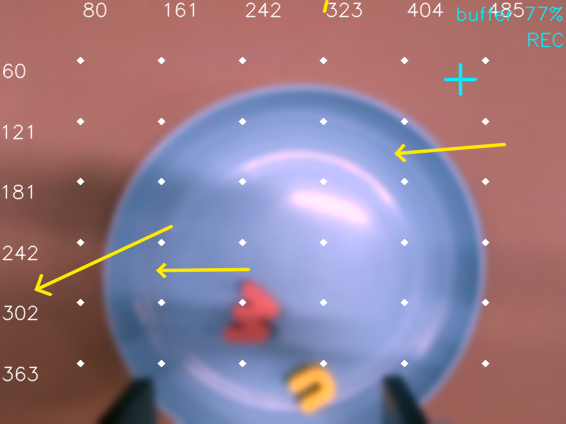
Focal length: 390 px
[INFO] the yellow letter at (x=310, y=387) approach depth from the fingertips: 57 mm
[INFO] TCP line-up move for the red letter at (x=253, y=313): left: 11 mm, then up: 15 mm
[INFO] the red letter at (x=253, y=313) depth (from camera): 210 mm
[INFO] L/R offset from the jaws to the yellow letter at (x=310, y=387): right: 21 mm
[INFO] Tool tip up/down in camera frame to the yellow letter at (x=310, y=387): down
